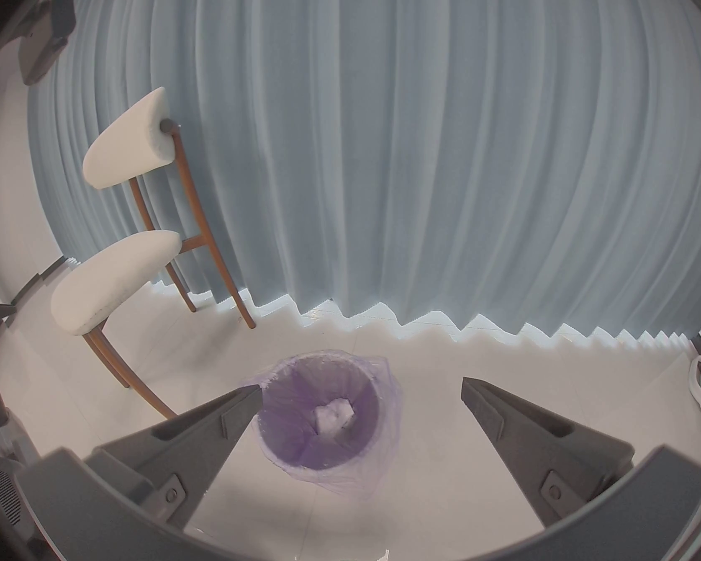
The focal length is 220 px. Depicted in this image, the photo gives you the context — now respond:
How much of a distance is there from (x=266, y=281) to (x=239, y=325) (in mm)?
271

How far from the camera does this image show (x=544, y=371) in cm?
46.8

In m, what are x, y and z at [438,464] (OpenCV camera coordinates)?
(0.200, 0.432, 0.383)

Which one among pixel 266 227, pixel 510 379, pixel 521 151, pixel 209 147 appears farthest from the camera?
pixel 266 227

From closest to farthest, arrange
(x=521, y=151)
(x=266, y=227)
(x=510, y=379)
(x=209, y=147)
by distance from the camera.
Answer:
1. (x=521, y=151)
2. (x=510, y=379)
3. (x=209, y=147)
4. (x=266, y=227)

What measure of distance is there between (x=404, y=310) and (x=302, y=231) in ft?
1.57

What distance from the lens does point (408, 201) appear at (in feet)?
1.93

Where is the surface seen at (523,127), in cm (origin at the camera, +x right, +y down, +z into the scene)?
(44.6, -40.5, 38.8)

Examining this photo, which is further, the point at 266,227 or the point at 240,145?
the point at 266,227

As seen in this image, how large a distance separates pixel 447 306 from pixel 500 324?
0.21m

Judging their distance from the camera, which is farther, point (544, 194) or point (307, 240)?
point (307, 240)

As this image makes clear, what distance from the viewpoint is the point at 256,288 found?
0.88 metres

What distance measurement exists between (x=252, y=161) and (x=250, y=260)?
0.38 m

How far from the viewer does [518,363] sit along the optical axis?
1.715ft

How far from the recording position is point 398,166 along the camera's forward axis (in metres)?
0.53

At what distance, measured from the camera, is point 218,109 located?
51.4 centimetres

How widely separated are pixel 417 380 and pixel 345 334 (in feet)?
1.03

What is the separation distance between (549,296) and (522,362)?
1.075 ft

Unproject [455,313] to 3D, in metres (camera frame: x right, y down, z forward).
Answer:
(0.395, 0.125, 0.752)

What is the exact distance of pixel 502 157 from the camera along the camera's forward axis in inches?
18.47

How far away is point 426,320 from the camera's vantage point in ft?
2.50

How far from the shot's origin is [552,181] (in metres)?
0.40

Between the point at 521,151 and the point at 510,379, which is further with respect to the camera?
the point at 510,379
